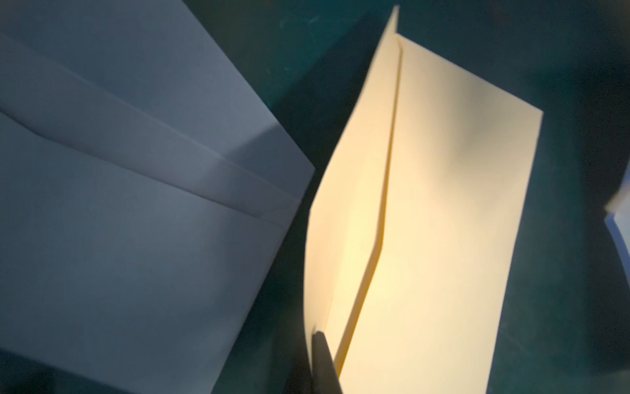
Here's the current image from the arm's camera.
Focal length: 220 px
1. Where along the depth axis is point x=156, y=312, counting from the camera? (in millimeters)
102 millimeters
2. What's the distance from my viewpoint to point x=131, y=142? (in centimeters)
9.7 centimeters
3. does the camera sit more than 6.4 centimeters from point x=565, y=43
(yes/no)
yes
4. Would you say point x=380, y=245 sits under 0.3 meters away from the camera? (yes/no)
yes
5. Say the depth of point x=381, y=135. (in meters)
0.121 meters
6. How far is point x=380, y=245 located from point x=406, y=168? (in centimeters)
4.2 centimeters
